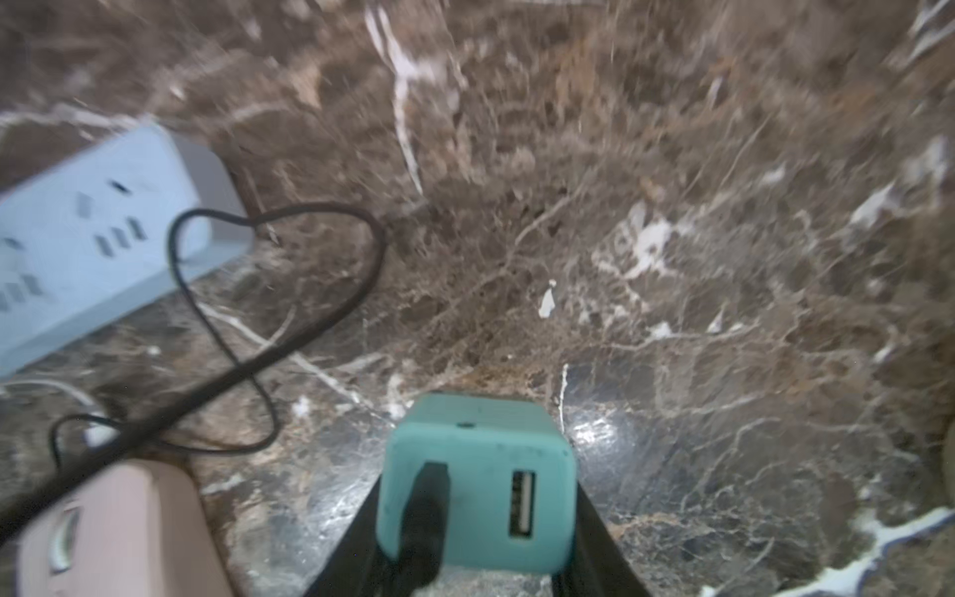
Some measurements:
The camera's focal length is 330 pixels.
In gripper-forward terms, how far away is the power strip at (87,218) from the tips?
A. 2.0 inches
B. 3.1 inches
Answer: A. 2.0 inches
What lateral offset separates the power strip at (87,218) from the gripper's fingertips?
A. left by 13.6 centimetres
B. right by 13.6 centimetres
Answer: A. left by 13.6 centimetres
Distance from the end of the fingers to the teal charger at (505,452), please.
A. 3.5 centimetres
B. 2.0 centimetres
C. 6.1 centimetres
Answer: A. 3.5 centimetres
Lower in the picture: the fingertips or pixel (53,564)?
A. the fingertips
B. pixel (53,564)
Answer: B. pixel (53,564)
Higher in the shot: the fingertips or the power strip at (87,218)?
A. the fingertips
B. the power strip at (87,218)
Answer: B. the power strip at (87,218)
